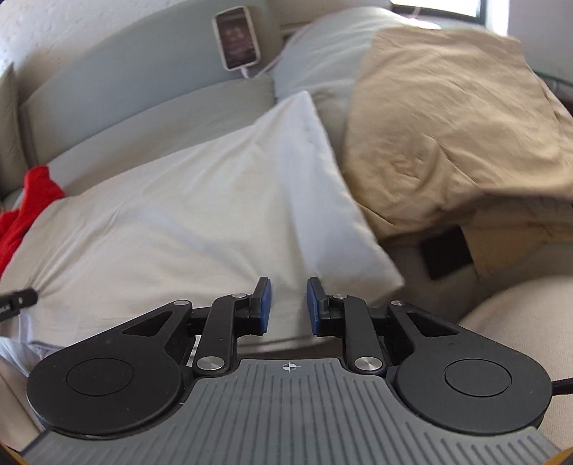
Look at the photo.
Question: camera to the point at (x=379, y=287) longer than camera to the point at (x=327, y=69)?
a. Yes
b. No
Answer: b

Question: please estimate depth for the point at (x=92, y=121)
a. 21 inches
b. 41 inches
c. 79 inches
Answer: a

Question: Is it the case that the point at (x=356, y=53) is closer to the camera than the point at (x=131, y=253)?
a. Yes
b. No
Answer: b

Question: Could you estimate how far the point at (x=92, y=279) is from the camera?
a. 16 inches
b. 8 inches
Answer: b

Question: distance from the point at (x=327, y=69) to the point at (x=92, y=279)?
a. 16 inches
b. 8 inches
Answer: a

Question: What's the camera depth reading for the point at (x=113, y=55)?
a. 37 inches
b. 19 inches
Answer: b

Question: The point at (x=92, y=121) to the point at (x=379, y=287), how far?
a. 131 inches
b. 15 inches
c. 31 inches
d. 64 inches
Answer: c

